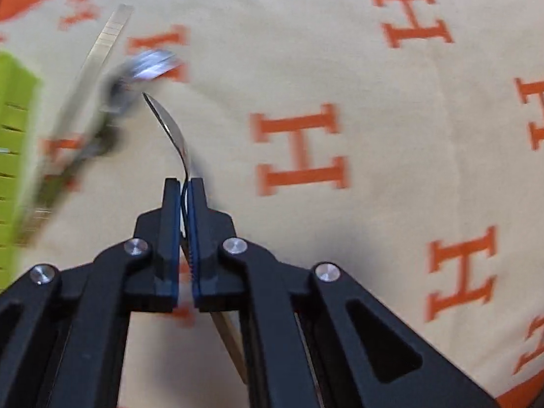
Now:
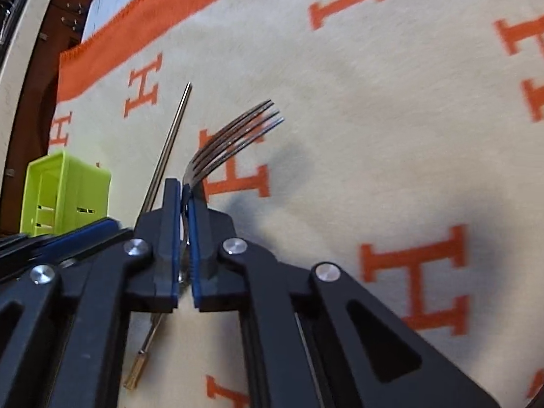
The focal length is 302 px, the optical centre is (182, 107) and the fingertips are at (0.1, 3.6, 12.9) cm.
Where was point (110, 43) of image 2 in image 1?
out of view
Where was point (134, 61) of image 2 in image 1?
out of view
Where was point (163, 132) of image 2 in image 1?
[95, 39]
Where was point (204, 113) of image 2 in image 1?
[134, 25]
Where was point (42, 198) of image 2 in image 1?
out of view
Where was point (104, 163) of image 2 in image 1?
[35, 70]
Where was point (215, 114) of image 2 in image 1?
[143, 26]
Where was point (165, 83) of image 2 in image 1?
[103, 4]
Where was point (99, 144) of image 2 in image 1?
[32, 55]
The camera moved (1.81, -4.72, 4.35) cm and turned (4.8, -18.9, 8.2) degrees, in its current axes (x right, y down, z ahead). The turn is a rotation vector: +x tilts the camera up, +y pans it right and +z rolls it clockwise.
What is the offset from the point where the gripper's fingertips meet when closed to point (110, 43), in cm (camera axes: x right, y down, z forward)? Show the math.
Match in image 1: out of view, so can't triangulate
Depth ≈ 33.0 cm
Right of the camera ≈ -8.2 cm
Down from the camera ≈ -7.3 cm
Offset = (right, down, depth) - fingertips = (-8.2, -7.3, 33.0) - (0.1, 3.6, 12.9) = (-8.3, -10.9, 20.1) cm
If I closed now, would that point be between the fingertips? no
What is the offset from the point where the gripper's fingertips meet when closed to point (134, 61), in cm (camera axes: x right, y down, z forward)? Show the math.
Match in image 1: out of view, so can't triangulate
Depth ≈ 27.4 cm
Right of the camera = (x - centre x) · depth / focal length = (134 - 182) · 27.4 / 302 = -4.4 cm
Down from the camera = (y - centre y) · depth / focal length = (61 - 107) · 27.4 / 302 = -4.2 cm
Offset = (right, down, depth) - fingertips = (-4.4, -4.2, 27.4) - (0.1, 3.6, 12.9) = (-4.5, -7.8, 14.5) cm
If I closed now, would that point be between the fingertips? no
